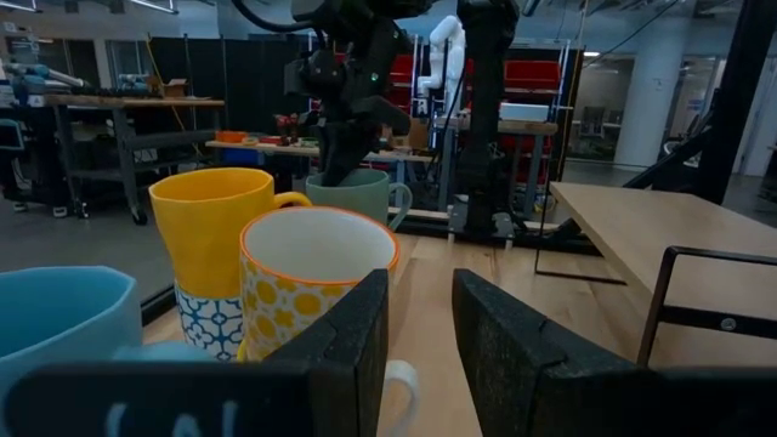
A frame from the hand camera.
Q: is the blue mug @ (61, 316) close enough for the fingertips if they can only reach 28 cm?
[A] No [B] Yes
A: [B]
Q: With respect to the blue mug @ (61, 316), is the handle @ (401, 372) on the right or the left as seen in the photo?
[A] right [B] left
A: [A]
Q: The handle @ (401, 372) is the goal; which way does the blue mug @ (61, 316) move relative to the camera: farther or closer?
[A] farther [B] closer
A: [A]
